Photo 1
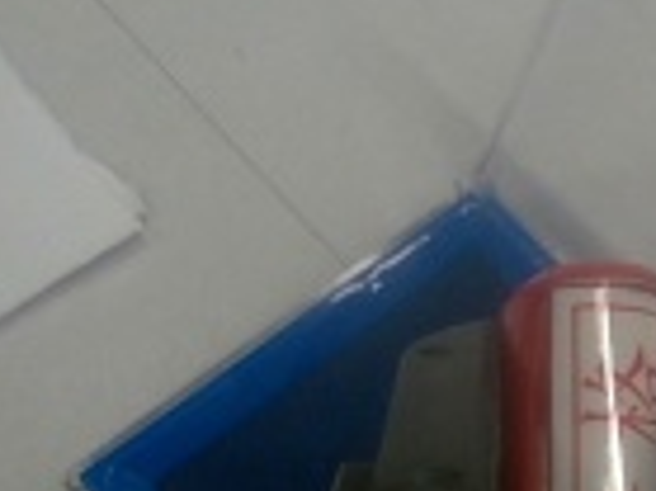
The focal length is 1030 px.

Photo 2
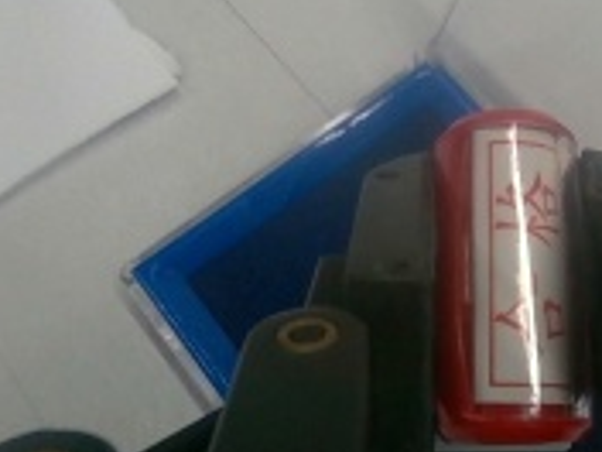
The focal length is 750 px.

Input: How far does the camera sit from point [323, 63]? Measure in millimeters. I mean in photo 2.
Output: I'd estimate 194 mm.
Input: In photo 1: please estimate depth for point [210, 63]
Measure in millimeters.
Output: About 222 mm.
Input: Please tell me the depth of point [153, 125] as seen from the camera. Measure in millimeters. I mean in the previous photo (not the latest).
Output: Point [153, 125] sits about 216 mm away.
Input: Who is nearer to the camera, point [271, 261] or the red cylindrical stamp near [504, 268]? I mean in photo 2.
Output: The red cylindrical stamp near [504, 268].
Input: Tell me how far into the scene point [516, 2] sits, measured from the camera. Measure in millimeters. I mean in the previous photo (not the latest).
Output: Roughly 222 mm.
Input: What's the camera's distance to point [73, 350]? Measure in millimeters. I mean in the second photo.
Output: Roughly 176 mm.
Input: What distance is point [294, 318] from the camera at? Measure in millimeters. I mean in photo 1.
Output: 190 mm, roughly.
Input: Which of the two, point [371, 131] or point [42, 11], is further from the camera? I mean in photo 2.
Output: Point [42, 11], by depth.
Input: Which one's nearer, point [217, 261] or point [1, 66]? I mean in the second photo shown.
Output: That's point [217, 261].
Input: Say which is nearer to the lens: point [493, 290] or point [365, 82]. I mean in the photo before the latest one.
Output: Going with point [493, 290].
